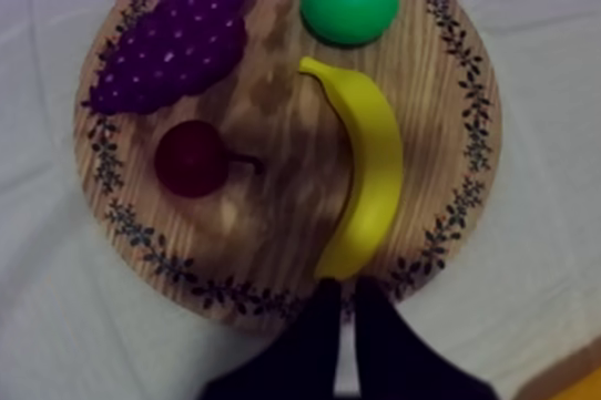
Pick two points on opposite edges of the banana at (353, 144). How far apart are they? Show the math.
Actual span ~ 12.4 cm
Endpoints: (348, 70), (362, 265)
Span in pixels = sqrt((362 - 348)**2 + (265 - 70)**2) = 196 px
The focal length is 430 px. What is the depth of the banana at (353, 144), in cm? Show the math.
Depth = focal length * actual span / span in pixels = 430 * 12.4 / 196 = 27.2 cm
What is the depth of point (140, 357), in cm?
24.9
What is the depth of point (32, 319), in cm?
23.1
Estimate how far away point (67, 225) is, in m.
0.242
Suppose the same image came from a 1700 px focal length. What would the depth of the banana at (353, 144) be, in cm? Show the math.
Depth = focal length * actual span / span in pixels = 1700 * 12.4 / 196 = 107.6 cm
